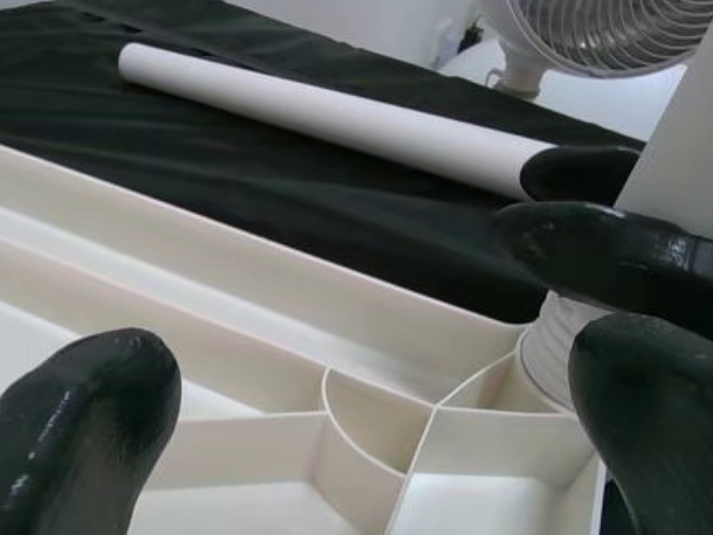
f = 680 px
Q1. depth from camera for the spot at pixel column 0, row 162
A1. around 0.289 m

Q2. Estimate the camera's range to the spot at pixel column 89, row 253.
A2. around 0.279 m

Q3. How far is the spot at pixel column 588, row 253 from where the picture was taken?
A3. around 0.163 m

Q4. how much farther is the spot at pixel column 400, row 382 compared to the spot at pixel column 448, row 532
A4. around 0.055 m

